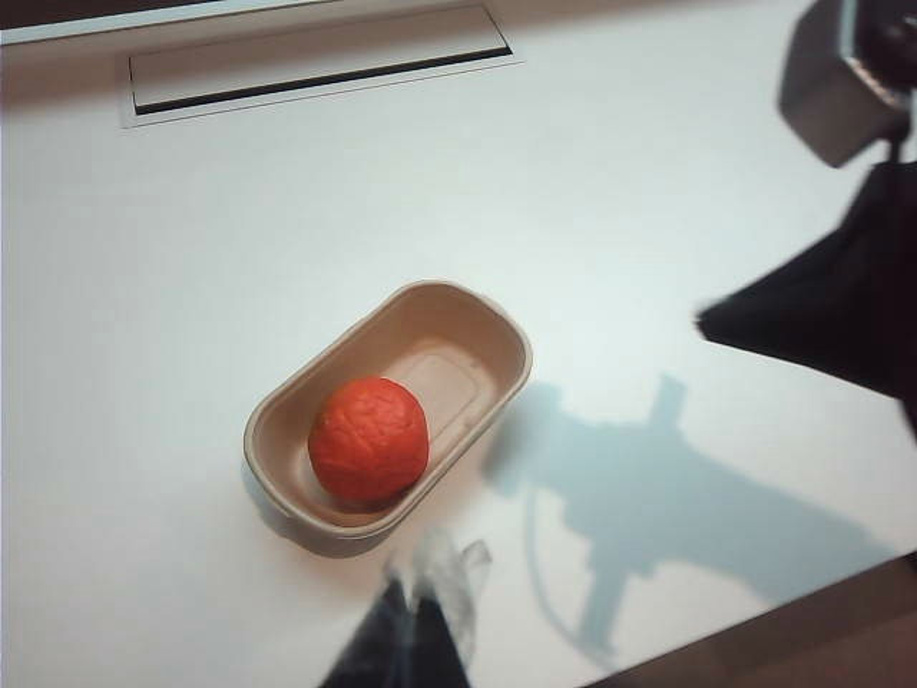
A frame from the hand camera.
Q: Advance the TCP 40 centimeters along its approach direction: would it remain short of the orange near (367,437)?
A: No
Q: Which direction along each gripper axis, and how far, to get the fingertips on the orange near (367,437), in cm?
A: left by 5.1; down by 14.2; forward by 22.8
